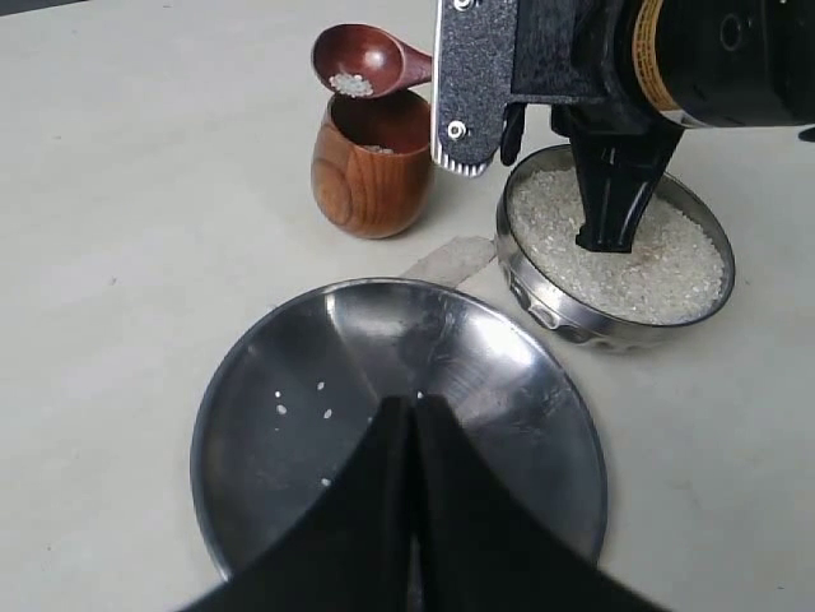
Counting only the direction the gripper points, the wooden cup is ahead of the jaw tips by 248 millimetres.
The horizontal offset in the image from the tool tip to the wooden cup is 22 millimetres to the left.
